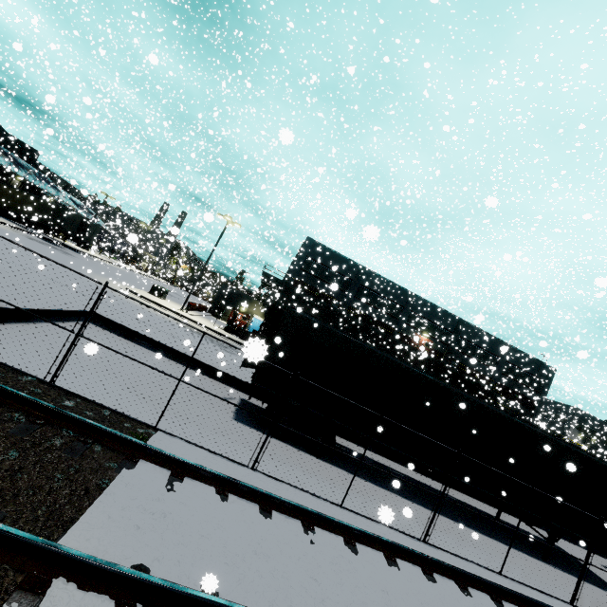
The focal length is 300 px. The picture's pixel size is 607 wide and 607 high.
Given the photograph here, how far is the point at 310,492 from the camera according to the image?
20.6 ft

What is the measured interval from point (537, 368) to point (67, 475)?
5505 cm

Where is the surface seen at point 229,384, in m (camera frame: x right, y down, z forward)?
(-3.22, 3.55, 13.28)

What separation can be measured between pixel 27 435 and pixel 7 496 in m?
1.16

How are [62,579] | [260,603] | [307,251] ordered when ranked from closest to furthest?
[62,579]
[260,603]
[307,251]

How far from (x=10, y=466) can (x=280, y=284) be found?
3565 centimetres

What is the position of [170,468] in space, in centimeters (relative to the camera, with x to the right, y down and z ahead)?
(-203, 251, 463)

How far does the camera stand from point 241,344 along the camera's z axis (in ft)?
88.2

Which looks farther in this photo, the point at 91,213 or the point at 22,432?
the point at 91,213

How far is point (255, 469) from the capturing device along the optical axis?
20.0 ft

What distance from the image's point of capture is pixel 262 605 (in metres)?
3.18

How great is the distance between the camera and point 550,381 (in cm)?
4397

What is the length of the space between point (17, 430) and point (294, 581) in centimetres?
405

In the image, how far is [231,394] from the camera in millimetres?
12016

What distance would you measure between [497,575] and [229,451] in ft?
21.7

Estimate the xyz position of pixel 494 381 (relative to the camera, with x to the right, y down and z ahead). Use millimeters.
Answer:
(24676, 10103, 39188)

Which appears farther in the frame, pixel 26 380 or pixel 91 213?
pixel 91 213

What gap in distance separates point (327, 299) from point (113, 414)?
3500 centimetres

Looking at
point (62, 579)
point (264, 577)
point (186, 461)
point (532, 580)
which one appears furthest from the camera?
point (532, 580)

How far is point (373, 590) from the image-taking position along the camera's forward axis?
13.9ft

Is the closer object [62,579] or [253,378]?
[62,579]

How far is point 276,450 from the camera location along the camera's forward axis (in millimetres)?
8719

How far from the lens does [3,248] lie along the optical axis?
1797 cm
